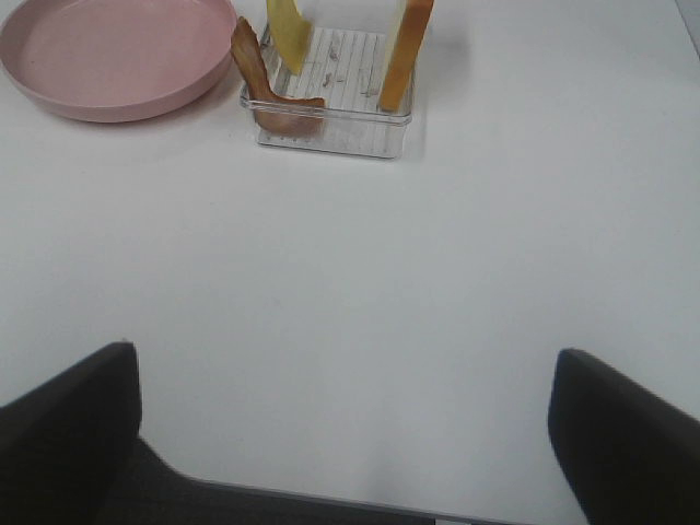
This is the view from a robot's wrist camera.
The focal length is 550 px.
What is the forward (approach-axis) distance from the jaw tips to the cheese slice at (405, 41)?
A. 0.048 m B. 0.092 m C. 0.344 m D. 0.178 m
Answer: C.
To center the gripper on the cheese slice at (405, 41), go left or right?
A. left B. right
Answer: B.
